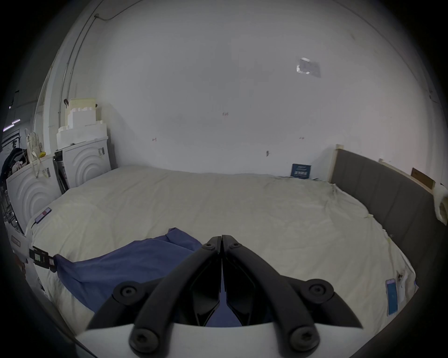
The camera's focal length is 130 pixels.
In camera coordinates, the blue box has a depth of 99.5 centimeters.
